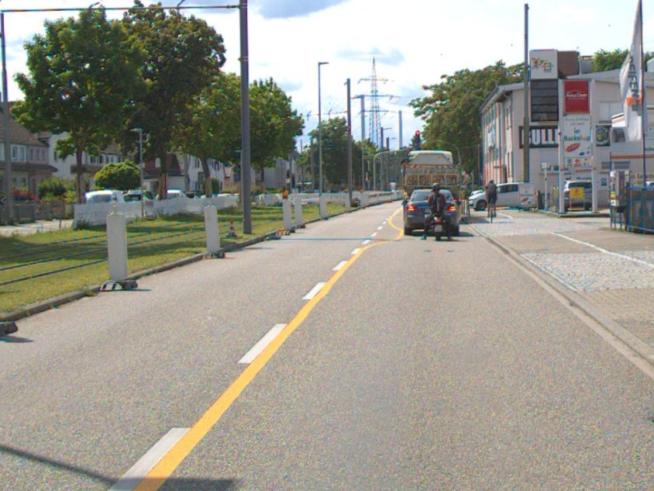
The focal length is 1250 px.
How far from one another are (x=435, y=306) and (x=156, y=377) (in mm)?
6306

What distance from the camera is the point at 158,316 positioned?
51.9 feet

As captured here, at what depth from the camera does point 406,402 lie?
9.14m

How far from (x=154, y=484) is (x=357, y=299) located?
10.5 m

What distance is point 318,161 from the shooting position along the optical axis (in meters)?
74.8

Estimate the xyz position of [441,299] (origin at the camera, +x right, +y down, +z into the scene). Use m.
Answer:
(1.56, 0.71, 17.06)

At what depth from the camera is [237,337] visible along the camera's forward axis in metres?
13.0

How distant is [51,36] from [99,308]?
43.5 m

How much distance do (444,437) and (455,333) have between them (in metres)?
5.60

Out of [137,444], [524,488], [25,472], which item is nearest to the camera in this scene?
[524,488]

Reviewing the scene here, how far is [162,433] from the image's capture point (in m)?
8.07

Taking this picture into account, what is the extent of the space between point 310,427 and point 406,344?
4217mm

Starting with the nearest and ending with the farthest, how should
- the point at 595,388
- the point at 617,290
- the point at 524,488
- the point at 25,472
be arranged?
the point at 524,488 < the point at 25,472 < the point at 595,388 < the point at 617,290

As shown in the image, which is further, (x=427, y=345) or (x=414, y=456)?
(x=427, y=345)

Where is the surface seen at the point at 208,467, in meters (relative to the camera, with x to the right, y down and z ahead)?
(-0.65, 1.17, 7.08)

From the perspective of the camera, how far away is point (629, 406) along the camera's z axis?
8.87 metres

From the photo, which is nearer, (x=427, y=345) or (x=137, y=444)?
(x=137, y=444)

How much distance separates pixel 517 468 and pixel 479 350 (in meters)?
4.84

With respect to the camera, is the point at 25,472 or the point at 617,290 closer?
the point at 25,472

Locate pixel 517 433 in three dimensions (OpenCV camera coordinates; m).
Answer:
(1.21, 1.14, 7.93)

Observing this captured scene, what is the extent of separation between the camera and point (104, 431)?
8.24 metres

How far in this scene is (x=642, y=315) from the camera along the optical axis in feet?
47.7

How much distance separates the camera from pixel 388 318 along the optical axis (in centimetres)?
1471
